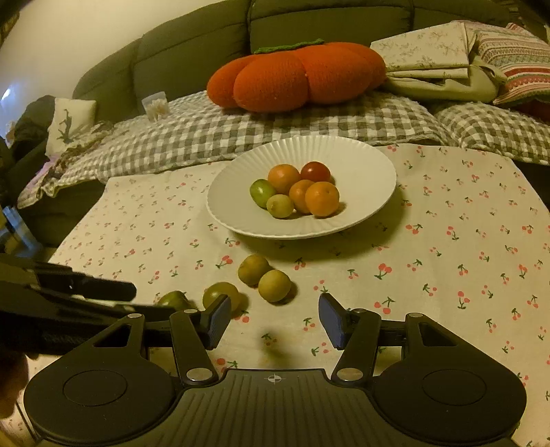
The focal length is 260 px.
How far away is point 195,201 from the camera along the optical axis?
0.347 metres

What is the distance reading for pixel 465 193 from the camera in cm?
25.3

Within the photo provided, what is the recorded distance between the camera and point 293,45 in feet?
1.278

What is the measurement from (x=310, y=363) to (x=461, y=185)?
0.286 m

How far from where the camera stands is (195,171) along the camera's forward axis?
0.430 metres

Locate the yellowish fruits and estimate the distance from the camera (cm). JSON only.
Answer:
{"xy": [273, 285], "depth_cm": 20.1}

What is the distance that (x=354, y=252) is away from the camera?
0.753ft

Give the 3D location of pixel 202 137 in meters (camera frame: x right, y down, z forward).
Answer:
(-0.135, -0.187, 0.434)

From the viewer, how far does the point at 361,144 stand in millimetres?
305

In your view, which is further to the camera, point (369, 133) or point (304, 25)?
point (304, 25)

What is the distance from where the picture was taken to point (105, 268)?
0.963 feet

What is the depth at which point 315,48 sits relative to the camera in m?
0.356

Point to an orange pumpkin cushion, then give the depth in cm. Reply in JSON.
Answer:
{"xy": [296, 78], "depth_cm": 34.3}

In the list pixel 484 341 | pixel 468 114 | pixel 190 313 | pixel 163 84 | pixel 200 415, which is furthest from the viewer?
pixel 163 84

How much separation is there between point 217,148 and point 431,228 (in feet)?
1.168

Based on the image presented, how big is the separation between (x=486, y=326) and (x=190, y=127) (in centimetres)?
53.8

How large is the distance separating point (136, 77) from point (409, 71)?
1111 millimetres

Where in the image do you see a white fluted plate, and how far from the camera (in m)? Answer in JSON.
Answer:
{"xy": [371, 165], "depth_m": 0.283}

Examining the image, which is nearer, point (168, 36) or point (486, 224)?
point (486, 224)

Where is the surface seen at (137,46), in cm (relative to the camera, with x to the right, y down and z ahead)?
(-67.3, -92.9, 84.7)
